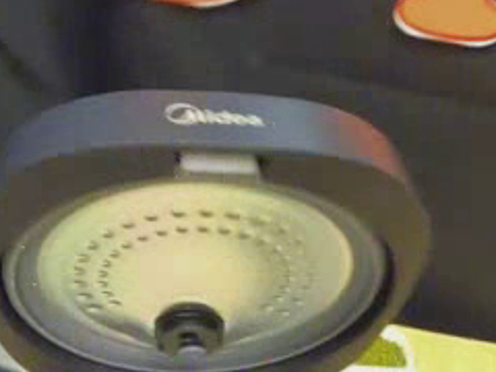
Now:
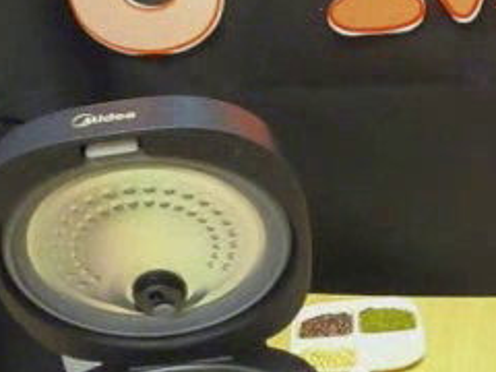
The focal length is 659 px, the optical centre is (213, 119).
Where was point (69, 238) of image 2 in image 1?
[102, 252]
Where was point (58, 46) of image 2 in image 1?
out of view
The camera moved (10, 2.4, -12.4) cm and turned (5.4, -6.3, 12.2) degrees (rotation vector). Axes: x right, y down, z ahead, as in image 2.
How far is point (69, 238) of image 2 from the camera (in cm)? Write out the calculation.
In image 1: (102, 252)
Lens distortion: too large to triangulate
Depth by eye ≈ 46.1 cm
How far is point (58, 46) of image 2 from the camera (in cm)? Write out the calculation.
In image 1: out of view, so can't triangulate
Depth by eye ≈ 109.1 cm
